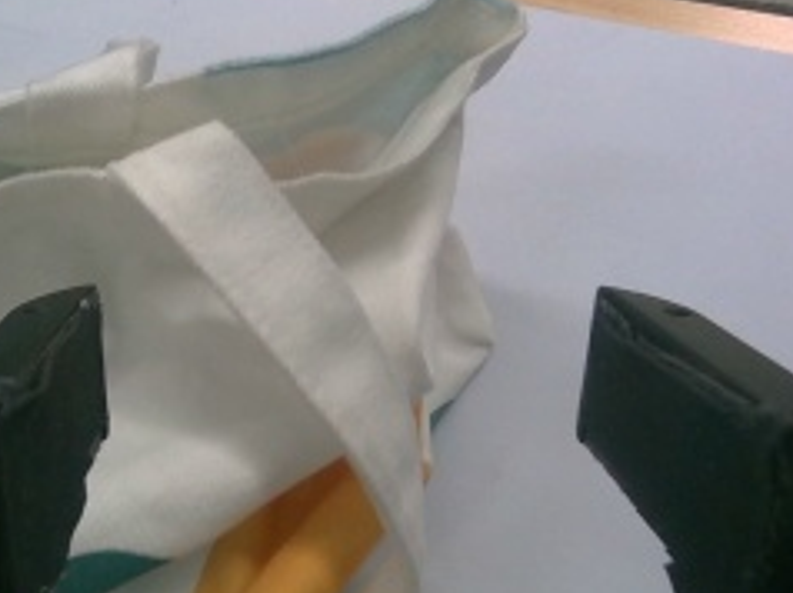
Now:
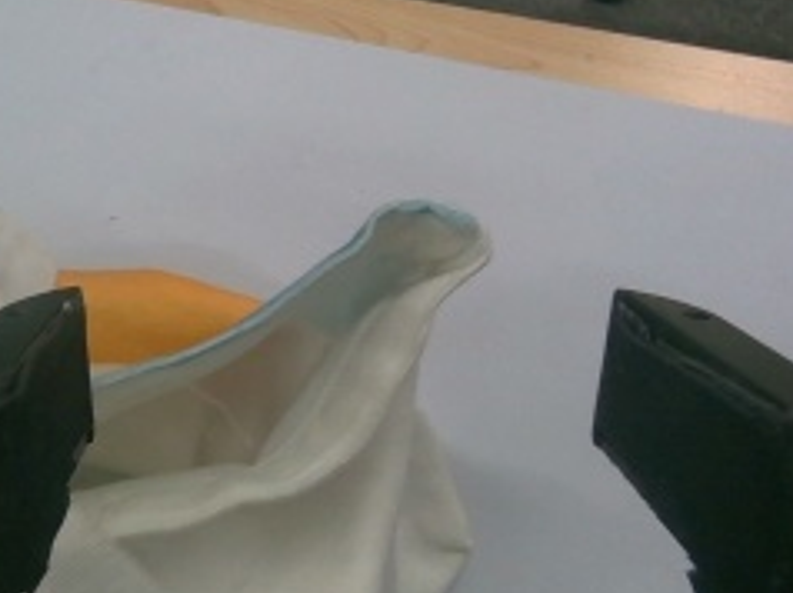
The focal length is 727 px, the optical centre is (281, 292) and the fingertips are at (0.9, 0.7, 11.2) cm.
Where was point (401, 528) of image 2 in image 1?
[432, 324]
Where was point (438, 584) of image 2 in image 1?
[465, 367]
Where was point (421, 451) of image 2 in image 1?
[453, 258]
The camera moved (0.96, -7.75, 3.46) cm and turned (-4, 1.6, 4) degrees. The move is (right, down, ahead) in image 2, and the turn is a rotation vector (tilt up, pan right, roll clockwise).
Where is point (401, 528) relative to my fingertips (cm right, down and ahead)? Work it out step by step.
In image 1: (432, 324)
Lens distortion: small
Corrected for the turn = (432, 324) rotated by (4, -1.6, -4) degrees = (411, 263)
Shift in y = 263 − 528 = -265 px
Pixels from centre = 263 − 292 = -29 px
Depth = (focal length × move down − pixels from centre × move ahead) / shift = (727 × (-7.75) − (-29) × 3.46) / (-265) = (-5634.25 − (-100.34)) / (-265) = -5533.91 / (-265) = 20.9 cm
Right of the camera = (x − centre x) × depth / focal length = (401 − 281) × 20.9 / 727 = 3.4 cm
Down from the camera = (y − centre y) × depth / focal length = (528 − 292) × 20.9 / 727 = 6.8 cm
Offset = (right, down, depth) − fingertips = (3.4, 6.8, 20.9) − (0.9, 0.7, 11.2) = (2.5, 6.1, 9.7) cm
Is that point where the fingertips would close? no
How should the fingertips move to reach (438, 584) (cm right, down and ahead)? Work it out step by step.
In image 1: (465, 367)
Lens distortion: small
Corrected for the turn = (465, 367) rotated by (4, -1.6, -4) degrees = (446, 304)
Shift in y = 304 − 584 = -280 px
Pixels from centre = 304 − 292 = 12 px
Depth = (focal length × move down − pixels from centre × move ahead) / shift = (727 × (-7.75) − 12 × 3.46) / (-280) = (-5634.25 − 41.52) / (-280) = -5675.77 / (-280) = 20.3 cm
Right of the camera = (x − centre x) × depth / focal length = (438 − 281) × 20.3 / 727 = 4.4 cm
Down from the camera = (y − centre y) × depth / focal length = (584 − 292) × 20.3 / 727 = 8.2 cm
Offset = (right, down, depth) − fingertips = (4.4, 8.2, 20.3) − (0.9, 0.7, 11.2) = (3.5, 7.5, 9.1) cm
Is that point where the fingertips would close? no
